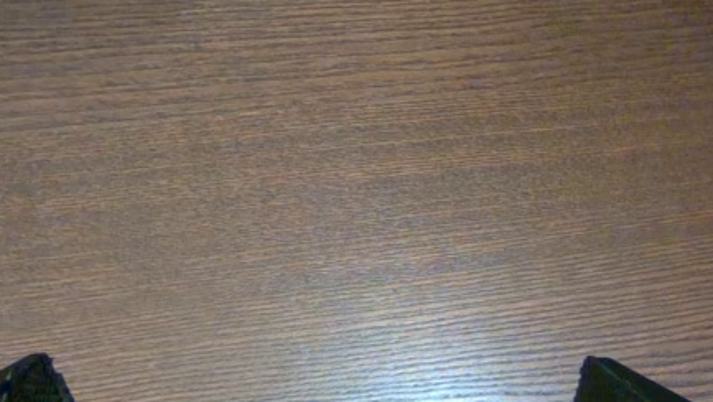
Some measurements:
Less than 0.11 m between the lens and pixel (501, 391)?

no

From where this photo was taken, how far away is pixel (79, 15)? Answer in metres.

0.22 m

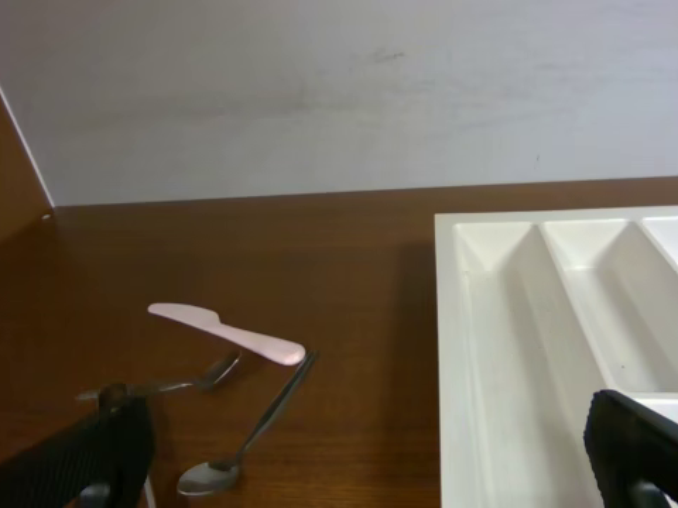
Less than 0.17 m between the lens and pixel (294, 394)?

no

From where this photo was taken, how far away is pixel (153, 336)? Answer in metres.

0.41 m

